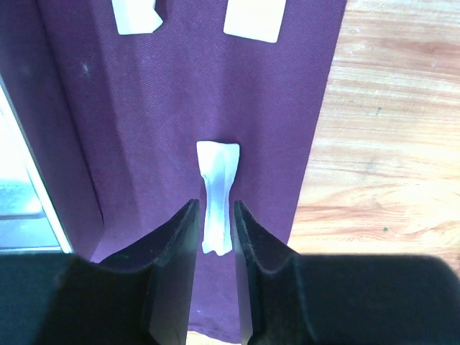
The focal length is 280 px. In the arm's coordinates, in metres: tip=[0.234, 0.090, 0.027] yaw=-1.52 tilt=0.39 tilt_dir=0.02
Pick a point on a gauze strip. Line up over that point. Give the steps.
Gauze strip: at (217, 194)
Going straight down, the gripper lands at: (216, 199)
Gap right in the image ≈ 0.001 m
Gap up in the image ≈ 0.003 m
Image right, in the arm's axes = (cos(yaw), sin(yaw)) = (cos(-1.52), sin(-1.52)) = (0.051, -0.999)
Image up, in the arm's axes = (-sin(yaw), cos(yaw)) = (0.999, 0.051)
Move = gap right × image right + gap up × image up = 0.001 × (0.051, -0.999) + 0.003 × (0.999, 0.051) = (0.003, -0.001) m
Goal = tip + move = (0.234, 0.090) + (0.003, -0.001) = (0.237, 0.089) m
Distance to move = √(0.003² + (-0.001)²) = 0.003 m
Lined up already (within 0.02 m)? 0.003 < 0.02, so yes
